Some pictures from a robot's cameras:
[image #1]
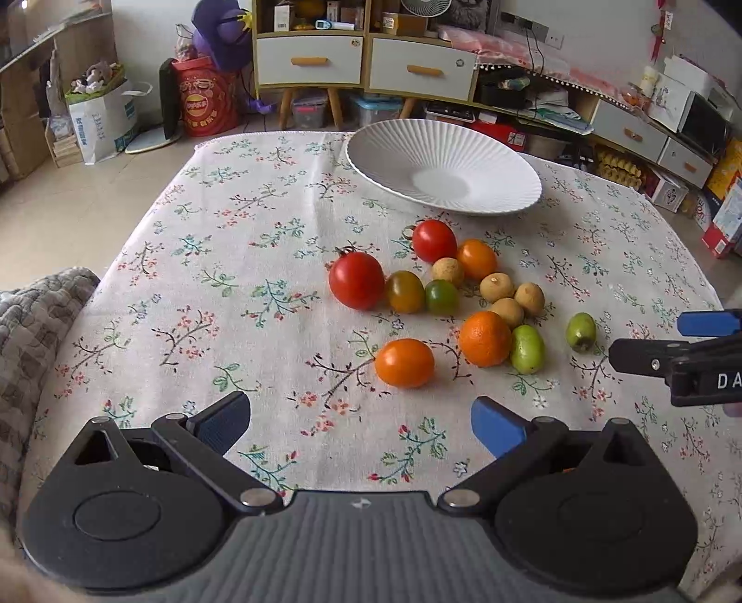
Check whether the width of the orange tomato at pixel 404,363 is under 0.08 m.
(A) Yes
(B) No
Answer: (A)
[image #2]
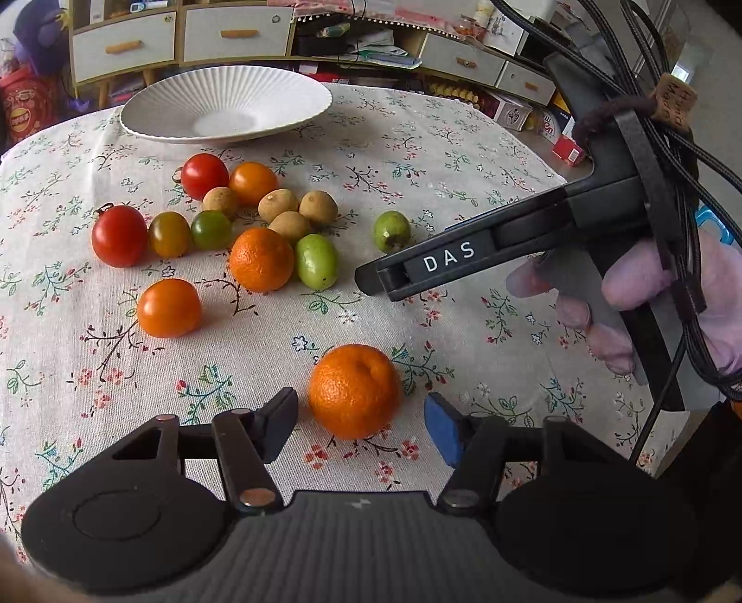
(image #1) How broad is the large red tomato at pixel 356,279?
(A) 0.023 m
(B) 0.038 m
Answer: (B)
